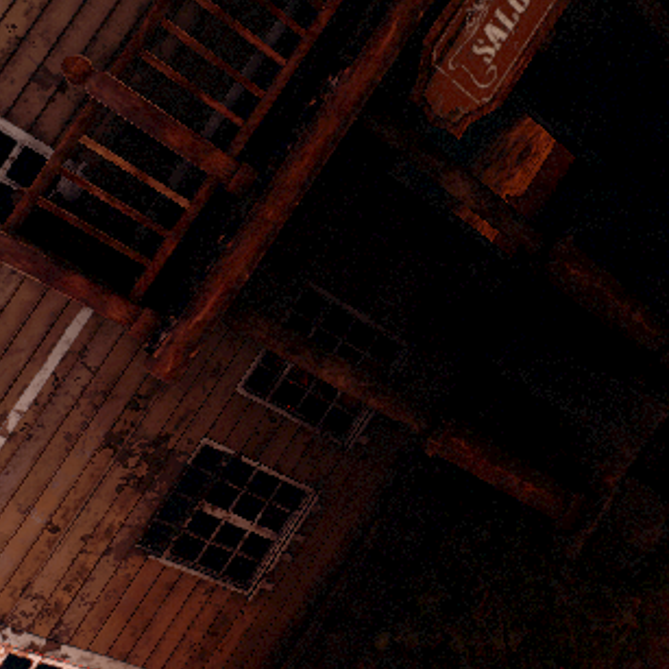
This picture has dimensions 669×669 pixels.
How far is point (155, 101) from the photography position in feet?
22.4

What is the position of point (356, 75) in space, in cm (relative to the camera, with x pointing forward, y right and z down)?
(398, 15, -152)

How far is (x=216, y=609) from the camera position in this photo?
27.5 ft

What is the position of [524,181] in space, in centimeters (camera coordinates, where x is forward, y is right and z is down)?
(968, 279, -223)

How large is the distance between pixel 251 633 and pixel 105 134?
5.77 meters

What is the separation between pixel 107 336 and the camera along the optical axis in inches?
287

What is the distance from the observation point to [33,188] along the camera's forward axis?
390 centimetres

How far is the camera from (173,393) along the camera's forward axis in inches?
299

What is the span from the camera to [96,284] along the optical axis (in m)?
4.08

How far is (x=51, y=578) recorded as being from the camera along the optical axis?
781 centimetres

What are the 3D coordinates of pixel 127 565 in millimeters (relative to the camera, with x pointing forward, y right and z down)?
(7994, -2108, 2416)

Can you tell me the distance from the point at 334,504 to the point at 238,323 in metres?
4.27

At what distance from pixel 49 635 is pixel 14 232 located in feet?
18.3

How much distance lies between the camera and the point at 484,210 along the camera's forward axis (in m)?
4.99

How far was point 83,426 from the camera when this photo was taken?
7.47m

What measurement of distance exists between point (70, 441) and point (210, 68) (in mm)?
3934
